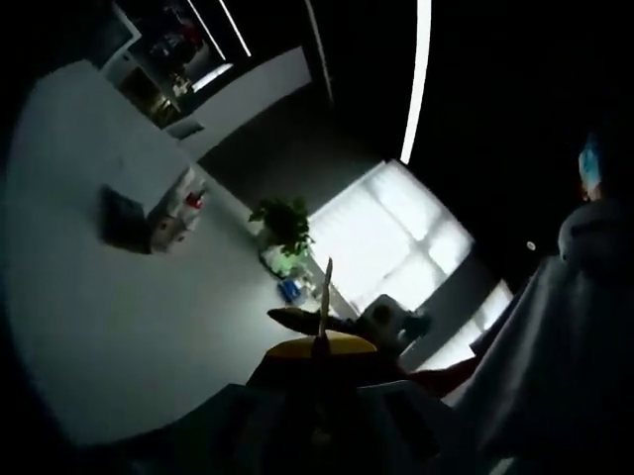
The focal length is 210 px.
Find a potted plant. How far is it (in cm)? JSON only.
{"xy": [284, 237], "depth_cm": 117.3}
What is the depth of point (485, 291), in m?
2.102
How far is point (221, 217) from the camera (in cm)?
91.0
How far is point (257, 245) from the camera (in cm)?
115.6
